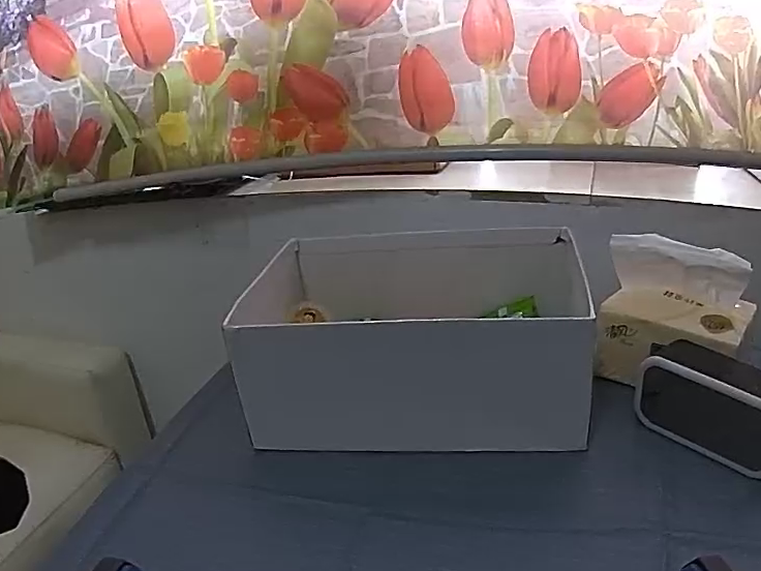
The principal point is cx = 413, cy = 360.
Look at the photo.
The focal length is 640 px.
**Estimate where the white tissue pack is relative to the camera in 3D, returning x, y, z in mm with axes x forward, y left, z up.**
(534, -244, 81)

